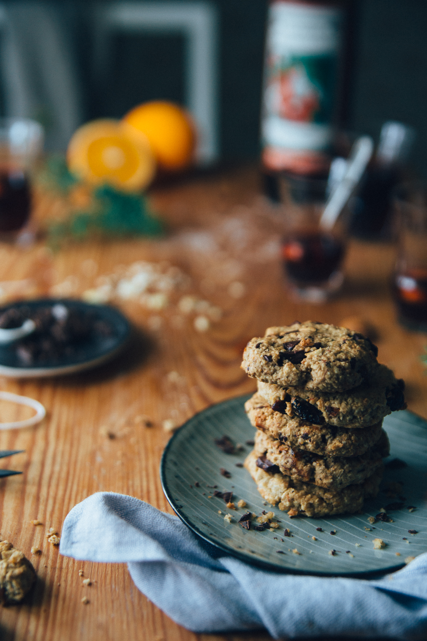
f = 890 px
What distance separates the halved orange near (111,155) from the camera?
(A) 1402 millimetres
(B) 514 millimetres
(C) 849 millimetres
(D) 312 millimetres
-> C
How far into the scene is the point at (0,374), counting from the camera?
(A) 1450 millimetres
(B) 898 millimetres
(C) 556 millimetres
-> C
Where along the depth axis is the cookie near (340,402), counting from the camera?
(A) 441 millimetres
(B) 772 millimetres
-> A
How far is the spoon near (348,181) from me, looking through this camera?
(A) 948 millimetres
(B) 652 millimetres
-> B
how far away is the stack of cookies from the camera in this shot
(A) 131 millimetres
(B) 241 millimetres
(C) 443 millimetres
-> C
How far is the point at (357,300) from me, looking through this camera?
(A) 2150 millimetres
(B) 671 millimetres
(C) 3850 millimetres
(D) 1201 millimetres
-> B
